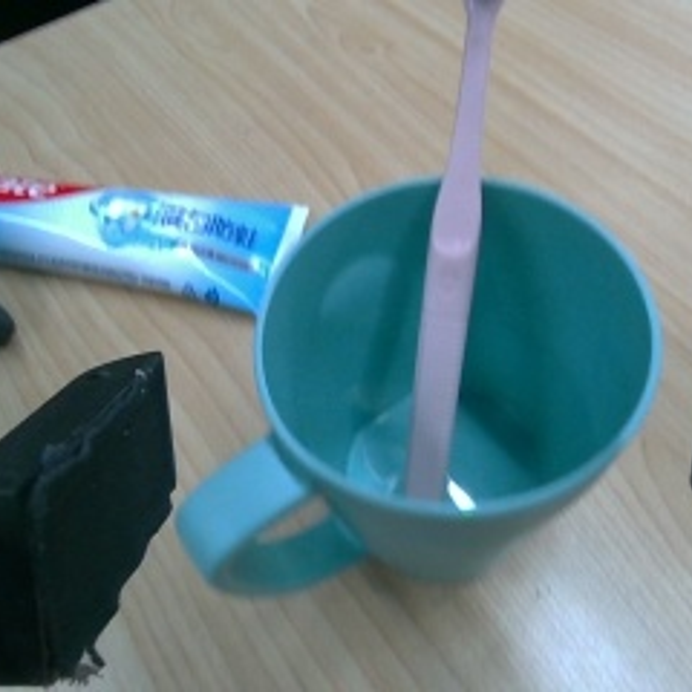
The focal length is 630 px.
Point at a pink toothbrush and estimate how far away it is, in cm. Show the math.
Location: (459, 200)
Edge pixels: (429, 245), (478, 251)
Size in the image = √((478 - 429)² + (251 - 245)²) = 49 px
Real size ≈ 1.2 cm
Distance = focal length · real size / size in the image = 630 · 1.2 / 49 = 15.4 cm
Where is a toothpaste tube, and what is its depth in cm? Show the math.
Location: (191, 246)
Edge pixels: (71, 273), (81, 184)
Size in the image = √((81 - 71)² + (273 - 184)²) = 90 px
Real size ≈ 4.0 cm
Distance = focal length · real size / size in the image = 630 · 4.0 / 90 = 28.0 cm
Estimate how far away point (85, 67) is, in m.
0.372
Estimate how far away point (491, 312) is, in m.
0.194
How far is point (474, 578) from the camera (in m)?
0.199
